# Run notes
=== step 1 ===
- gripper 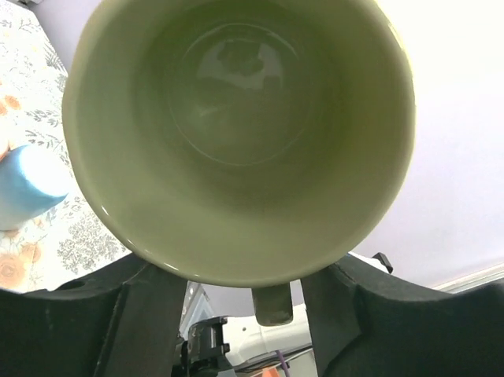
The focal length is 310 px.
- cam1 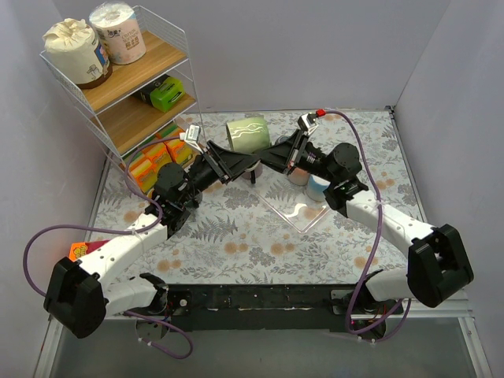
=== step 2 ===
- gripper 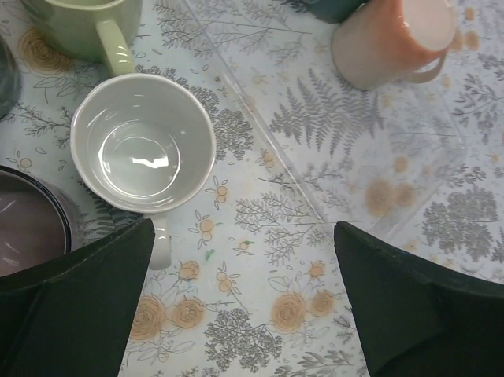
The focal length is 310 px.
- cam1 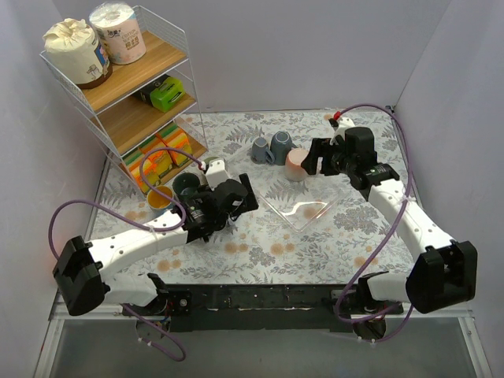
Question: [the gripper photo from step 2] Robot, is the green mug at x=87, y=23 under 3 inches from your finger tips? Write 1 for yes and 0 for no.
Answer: 0

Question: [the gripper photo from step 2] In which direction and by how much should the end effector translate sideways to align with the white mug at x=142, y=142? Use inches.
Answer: Best guess: 3.6 inches to the left.

